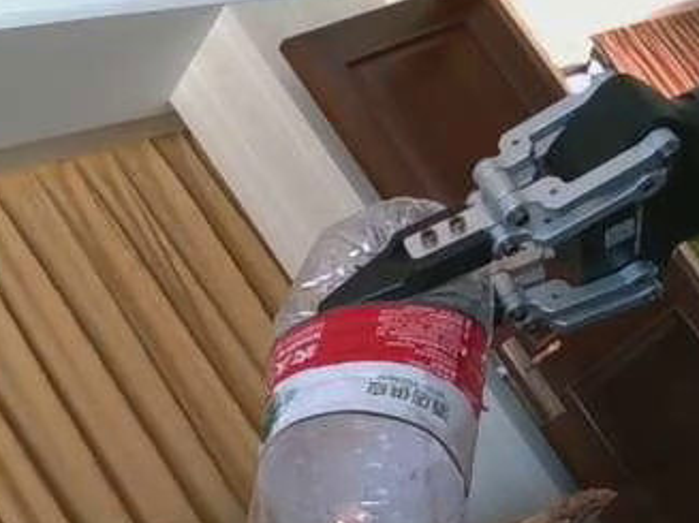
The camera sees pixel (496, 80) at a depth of 2.62 m.
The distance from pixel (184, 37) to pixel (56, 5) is 0.49 m.
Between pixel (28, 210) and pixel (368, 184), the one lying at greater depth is pixel (28, 210).
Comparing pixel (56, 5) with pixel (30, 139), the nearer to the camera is pixel (56, 5).
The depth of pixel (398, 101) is 2.45 m.
